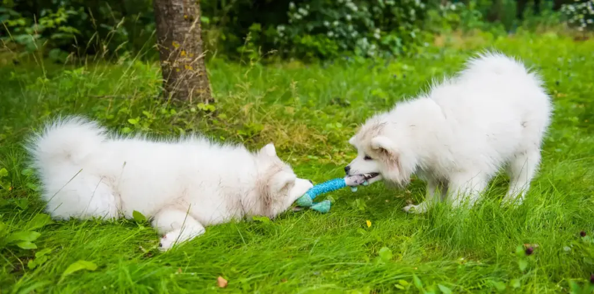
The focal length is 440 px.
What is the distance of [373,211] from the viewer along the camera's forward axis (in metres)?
3.05

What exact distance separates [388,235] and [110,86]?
367 cm

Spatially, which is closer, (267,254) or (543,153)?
(267,254)

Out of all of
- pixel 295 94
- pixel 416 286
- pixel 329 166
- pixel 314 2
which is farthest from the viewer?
pixel 314 2

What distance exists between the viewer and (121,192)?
2.71m

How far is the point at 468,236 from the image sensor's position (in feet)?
8.46

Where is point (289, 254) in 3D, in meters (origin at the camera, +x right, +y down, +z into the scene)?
(-0.04, 0.59, 2.43)

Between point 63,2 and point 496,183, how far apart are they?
713 cm

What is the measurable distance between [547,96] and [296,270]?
8.61 ft

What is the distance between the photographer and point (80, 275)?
2074 mm

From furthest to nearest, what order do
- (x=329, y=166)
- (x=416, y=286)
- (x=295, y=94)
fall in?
(x=295, y=94), (x=329, y=166), (x=416, y=286)

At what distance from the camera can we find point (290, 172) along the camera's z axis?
2.87 m

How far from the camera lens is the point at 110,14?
7.32 meters

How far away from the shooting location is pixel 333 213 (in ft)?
9.79

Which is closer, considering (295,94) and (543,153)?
(543,153)

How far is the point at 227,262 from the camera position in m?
2.30

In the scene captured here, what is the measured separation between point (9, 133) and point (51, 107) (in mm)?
520

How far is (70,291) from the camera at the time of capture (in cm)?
194

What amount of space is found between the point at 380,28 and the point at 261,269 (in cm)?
787

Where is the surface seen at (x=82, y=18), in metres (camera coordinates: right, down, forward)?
(-3.47, -2.08, 7.16)

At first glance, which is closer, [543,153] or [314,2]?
[543,153]

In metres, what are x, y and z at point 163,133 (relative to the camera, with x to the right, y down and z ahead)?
(-1.21, -0.12, 4.02)

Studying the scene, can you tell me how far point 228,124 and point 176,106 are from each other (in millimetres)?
536
